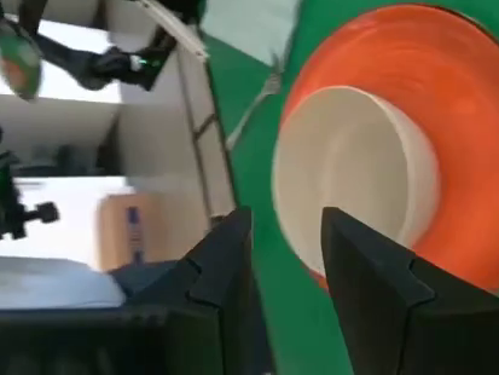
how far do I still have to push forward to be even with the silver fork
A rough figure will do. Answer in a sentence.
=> The forward distance from the fingertips along the tool axis to the silver fork is 414 mm.
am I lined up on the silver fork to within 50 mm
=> Yes
